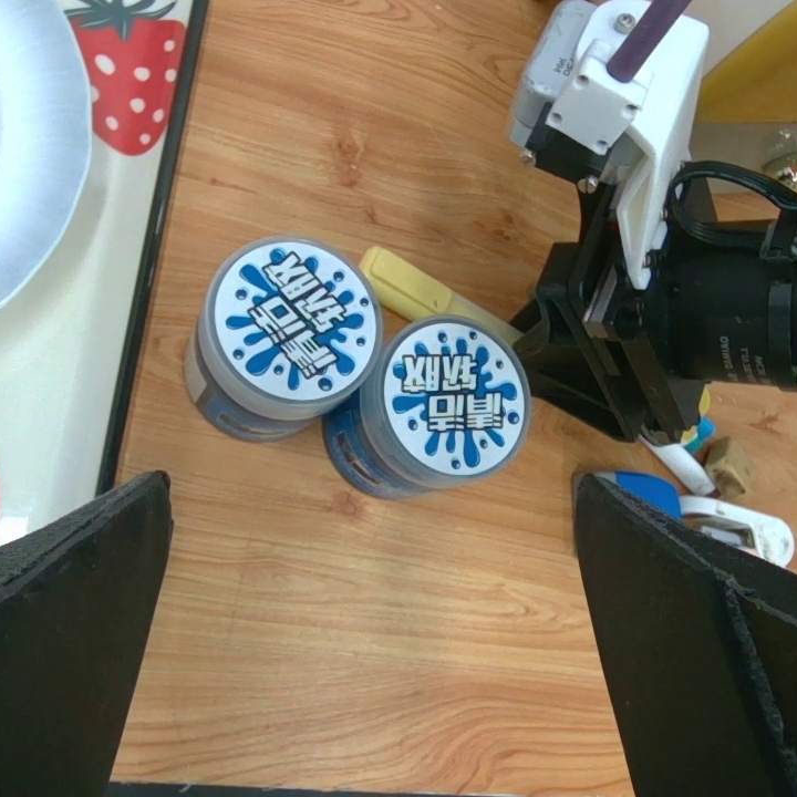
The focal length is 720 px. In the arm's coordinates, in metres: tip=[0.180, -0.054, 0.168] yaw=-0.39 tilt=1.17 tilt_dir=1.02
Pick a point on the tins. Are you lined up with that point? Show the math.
Tins: at (453, 393)
Spot straight below the gripper: (236, 545)
Gap right in the image ≈ 0.065 m
Gap up in the image ≈ 0.054 m
Image right, in the arm's axes = (cos(yaw), sin(yaw)) = (cos(-0.39), sin(-0.39)) = (0.925, -0.380)
Image up, in the arm's axes = (-sin(yaw), cos(yaw)) = (0.380, 0.925)
Move = gap right × image right + gap up × image up = 0.065 × (0.925, -0.380) + 0.054 × (0.380, 0.925) = (0.081, 0.025) m
New position = tip + move = (0.180, -0.054) + (0.081, 0.025) = (0.261, -0.029) m
Length of the move = √(0.081² + 0.025²) = 0.085 m
Lined up (within 0.02 m)? 0.085 ≥ 0.02, so no
